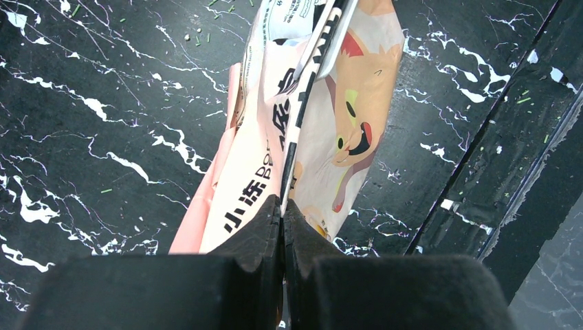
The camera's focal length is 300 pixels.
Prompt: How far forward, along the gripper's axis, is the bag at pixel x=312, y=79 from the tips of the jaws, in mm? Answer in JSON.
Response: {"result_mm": 31}

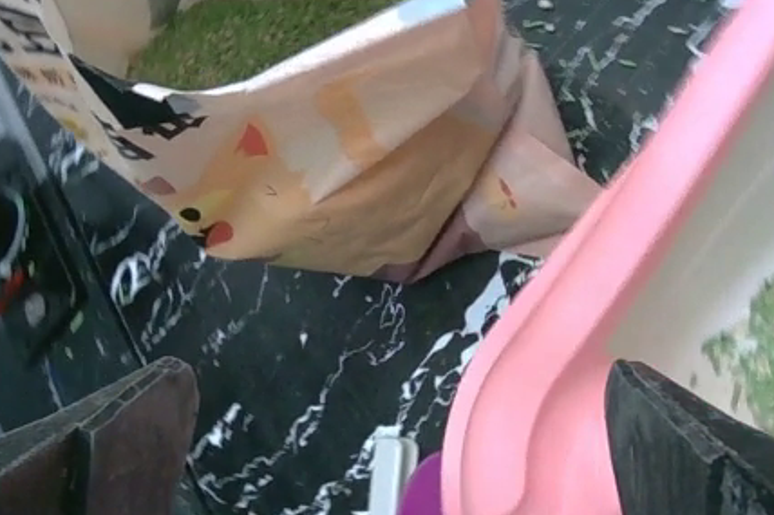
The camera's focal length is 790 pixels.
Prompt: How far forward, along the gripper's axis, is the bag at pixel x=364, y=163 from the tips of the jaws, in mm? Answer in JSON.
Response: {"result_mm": 123}

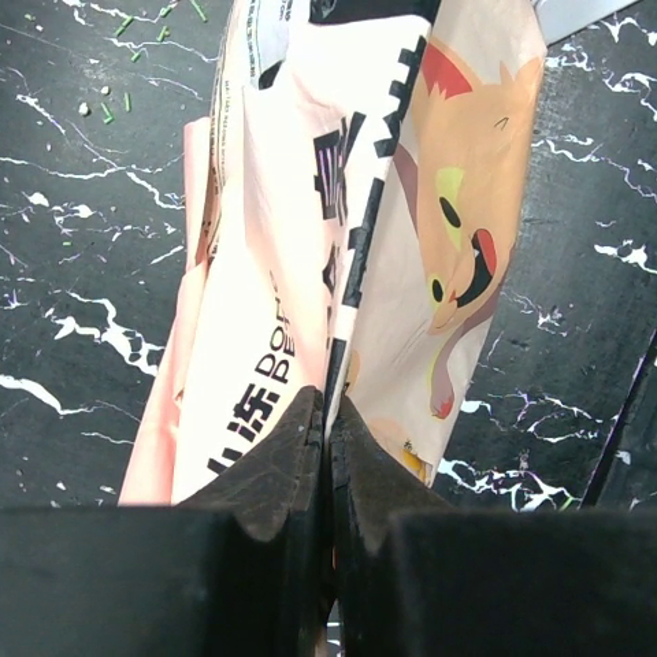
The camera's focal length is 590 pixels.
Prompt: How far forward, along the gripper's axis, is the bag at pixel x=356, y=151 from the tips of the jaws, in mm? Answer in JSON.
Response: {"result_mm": 25}

